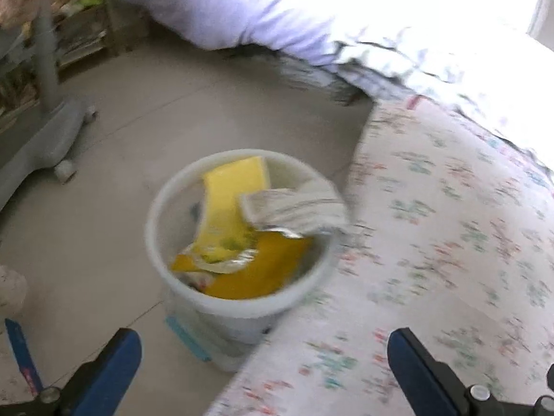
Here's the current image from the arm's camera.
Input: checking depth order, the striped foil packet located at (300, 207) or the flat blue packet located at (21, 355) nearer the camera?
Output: The striped foil packet
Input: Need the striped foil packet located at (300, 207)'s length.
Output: ~94mm
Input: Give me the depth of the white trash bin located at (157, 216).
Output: ~271mm
